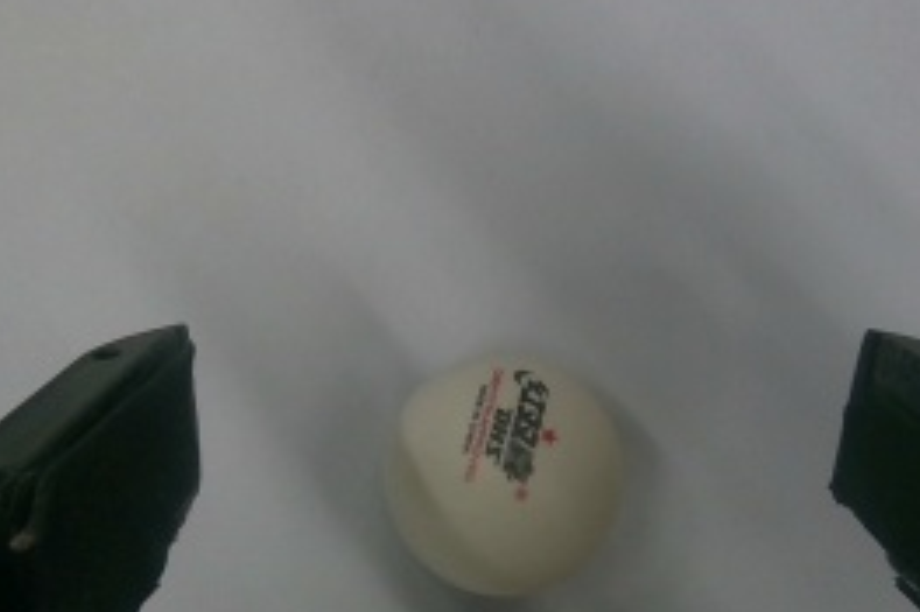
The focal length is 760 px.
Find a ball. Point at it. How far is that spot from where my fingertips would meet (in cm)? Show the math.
Where the fingertips would meet: at (499, 369), depth ≈ 11.2 cm
Ball: at (505, 463), depth ≈ 11.0 cm
Forward = object depth - fingertip depth = 11.0 - 11.2 = -0.2 cm
Right of the fingertips ≈ 0.1 cm
Down from the fingertips ≈ 1.4 cm
Straight-line distance = sqrt(forward^2 + right^2 + down^2) = sqrt((-0.2)^2 + 0.1^2 + 1.4^2) = 1.4 cm
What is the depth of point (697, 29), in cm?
16.5
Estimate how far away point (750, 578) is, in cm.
14.7
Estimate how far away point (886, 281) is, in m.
0.156
